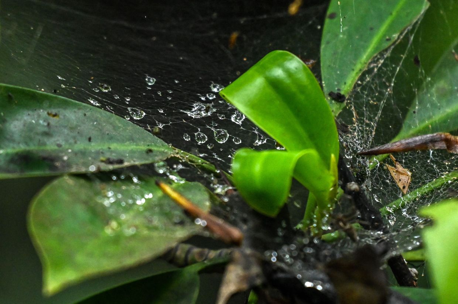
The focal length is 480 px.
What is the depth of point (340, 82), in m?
0.24
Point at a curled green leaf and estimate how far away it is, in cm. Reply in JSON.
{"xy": [286, 104], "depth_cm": 16.9}
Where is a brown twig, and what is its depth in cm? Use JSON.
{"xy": [209, 218], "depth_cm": 13.3}
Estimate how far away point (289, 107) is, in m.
0.17
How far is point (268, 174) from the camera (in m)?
0.14
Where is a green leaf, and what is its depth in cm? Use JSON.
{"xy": [105, 225], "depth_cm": 12.8}
